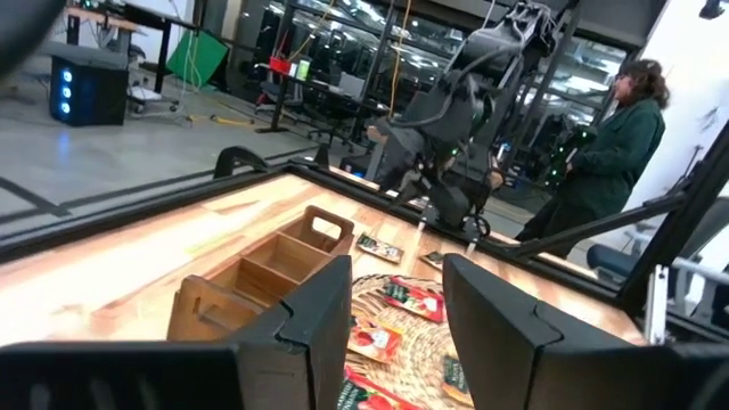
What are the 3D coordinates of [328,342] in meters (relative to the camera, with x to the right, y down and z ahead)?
(-0.007, 0.026, 0.072)

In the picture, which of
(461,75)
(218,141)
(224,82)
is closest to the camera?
(461,75)

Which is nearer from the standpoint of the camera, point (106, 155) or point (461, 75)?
point (461, 75)

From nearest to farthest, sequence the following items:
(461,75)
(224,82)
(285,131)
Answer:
(461,75) < (224,82) < (285,131)

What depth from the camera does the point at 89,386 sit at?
0.036 meters

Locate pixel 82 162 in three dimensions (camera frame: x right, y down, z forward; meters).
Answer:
(-1.884, -0.312, 2.429)

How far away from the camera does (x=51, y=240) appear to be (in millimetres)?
354

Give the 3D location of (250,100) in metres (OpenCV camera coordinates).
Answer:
(-1.415, -1.321, 4.489)

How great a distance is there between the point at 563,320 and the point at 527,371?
0.46 inches

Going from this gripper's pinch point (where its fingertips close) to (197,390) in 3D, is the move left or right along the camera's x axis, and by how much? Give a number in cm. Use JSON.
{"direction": "left", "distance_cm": 2.7}

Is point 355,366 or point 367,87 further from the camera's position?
point 367,87

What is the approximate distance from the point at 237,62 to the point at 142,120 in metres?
1.332

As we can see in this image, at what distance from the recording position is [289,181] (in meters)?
0.758

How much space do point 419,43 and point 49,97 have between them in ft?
11.243

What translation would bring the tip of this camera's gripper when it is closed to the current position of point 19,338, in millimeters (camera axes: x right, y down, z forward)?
(-258, 74, 153)

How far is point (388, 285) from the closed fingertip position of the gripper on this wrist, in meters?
0.387

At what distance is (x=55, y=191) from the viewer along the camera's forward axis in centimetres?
201.4

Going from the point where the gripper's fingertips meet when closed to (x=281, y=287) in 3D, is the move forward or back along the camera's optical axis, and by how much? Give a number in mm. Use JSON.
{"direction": "forward", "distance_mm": 240}

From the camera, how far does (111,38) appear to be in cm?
335.0

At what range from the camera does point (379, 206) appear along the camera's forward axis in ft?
2.576

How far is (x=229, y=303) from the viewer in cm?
26.9

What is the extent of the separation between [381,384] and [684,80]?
4.626 metres

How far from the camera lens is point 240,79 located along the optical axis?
4.426m

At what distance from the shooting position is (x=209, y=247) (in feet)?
1.461

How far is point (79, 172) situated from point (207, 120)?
7.148ft

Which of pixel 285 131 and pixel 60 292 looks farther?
pixel 285 131

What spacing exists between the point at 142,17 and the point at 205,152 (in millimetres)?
1300
